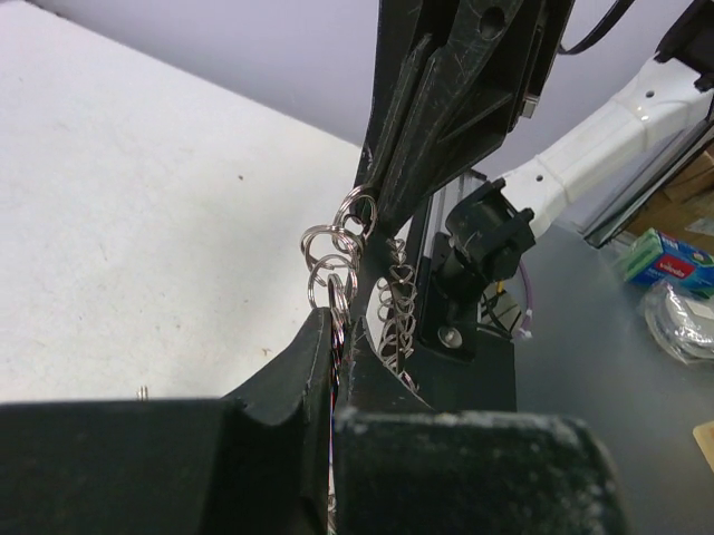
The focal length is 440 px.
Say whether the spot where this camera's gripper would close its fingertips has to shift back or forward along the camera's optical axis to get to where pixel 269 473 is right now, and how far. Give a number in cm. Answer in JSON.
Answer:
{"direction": "back", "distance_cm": 9.8}

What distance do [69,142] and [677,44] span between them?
648 millimetres

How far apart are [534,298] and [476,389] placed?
202 millimetres

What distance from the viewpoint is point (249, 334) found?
1.407 ft

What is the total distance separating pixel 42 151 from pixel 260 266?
0.28m

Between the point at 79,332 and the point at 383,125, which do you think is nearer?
the point at 383,125

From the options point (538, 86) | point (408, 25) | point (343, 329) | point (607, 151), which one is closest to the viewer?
point (343, 329)

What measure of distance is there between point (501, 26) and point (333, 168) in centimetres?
52.4

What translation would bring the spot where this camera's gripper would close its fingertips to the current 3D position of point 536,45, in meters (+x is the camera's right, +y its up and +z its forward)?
(0.075, 0.105, 0.018)

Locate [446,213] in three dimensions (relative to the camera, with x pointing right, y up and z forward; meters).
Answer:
(0.142, 0.091, 0.676)

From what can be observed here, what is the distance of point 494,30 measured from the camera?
144 mm

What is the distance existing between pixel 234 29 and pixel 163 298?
1.607 feet

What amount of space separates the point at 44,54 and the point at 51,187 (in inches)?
11.28

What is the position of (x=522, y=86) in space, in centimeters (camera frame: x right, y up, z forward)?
(6.9, 7.7, 17.9)

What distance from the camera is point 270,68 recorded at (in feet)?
2.37

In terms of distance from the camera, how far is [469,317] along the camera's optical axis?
52.8cm

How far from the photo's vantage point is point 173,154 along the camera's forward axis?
564 millimetres

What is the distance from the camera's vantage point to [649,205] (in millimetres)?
812

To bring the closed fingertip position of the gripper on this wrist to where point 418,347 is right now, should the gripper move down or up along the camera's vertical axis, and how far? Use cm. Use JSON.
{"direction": "down", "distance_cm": 6.6}

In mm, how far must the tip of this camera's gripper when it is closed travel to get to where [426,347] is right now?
357

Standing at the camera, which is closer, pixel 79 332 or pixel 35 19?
pixel 79 332

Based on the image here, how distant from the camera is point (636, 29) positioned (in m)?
0.58

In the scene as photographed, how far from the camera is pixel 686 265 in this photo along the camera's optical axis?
65.8 centimetres

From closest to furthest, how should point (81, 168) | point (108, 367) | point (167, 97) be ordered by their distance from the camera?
point (108, 367), point (81, 168), point (167, 97)

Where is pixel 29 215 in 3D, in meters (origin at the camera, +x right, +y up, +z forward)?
(-0.327, 0.057, 0.437)

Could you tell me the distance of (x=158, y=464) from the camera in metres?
0.03
